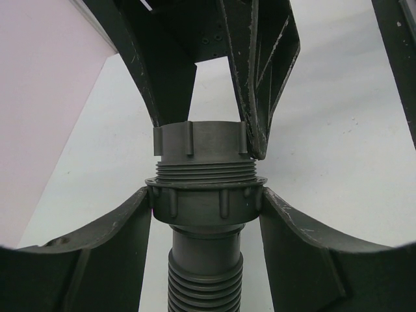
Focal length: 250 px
Query: camera to the short black tube @ x=205, y=260 distance pls
Result: 13.2 cm
Query: Can you see whether the spot at x=269, y=225 or the spot at x=402, y=284 is farther from the camera?
Result: The spot at x=269, y=225
Query: Not the pixel distance, the real one: how far is the spot at x=200, y=176 from the short black tube @ x=205, y=260?
Result: 4.9 cm
Query: Pick the farther one: the spot at x=200, y=176 or the spot at x=270, y=51.
Result: The spot at x=270, y=51
Query: Is the spot at x=47, y=61 further back in the scene than the spot at x=364, y=107? Yes or no?
Result: Yes
